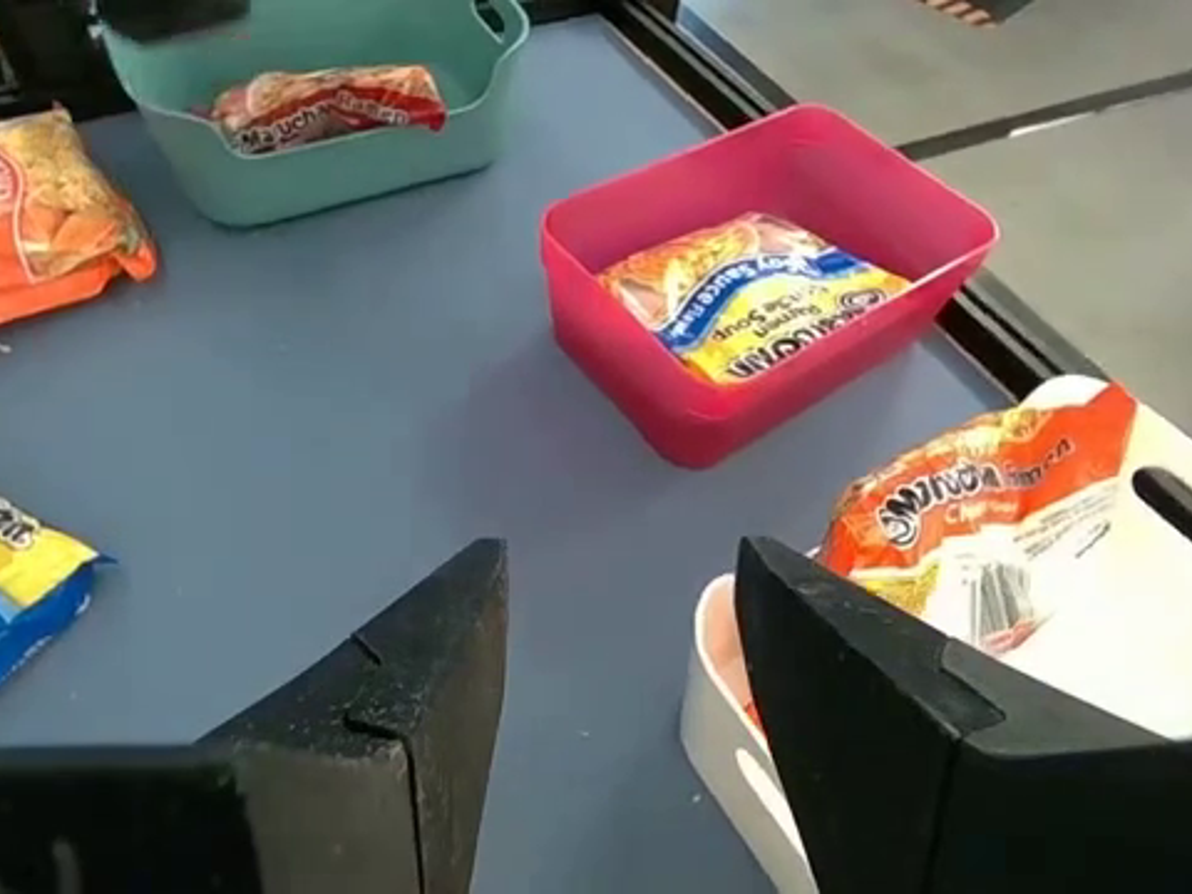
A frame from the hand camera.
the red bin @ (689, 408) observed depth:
32.2 cm
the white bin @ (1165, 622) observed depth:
29.4 cm
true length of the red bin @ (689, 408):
19.3 cm
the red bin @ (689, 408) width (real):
13.3 cm
